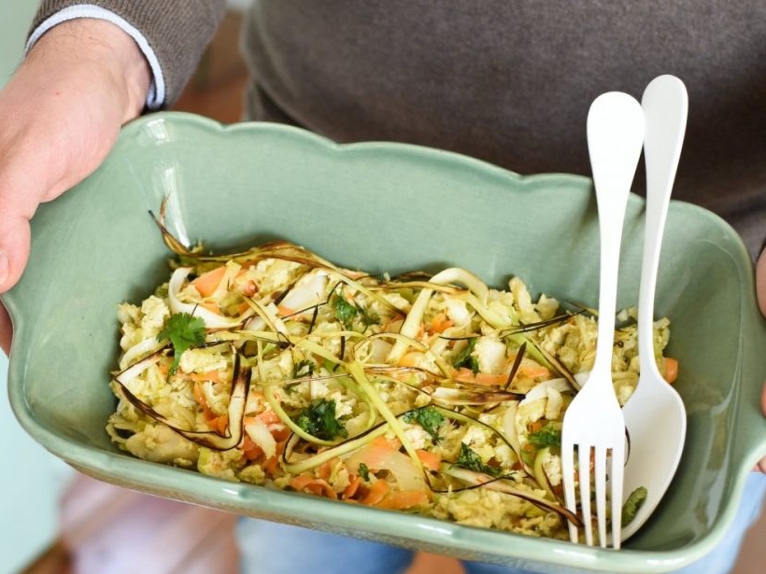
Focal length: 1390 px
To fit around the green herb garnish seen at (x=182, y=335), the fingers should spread 2.0 centimeters.
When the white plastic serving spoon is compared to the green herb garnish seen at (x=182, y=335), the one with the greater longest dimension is the white plastic serving spoon.
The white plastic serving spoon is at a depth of 60.8 centimeters.
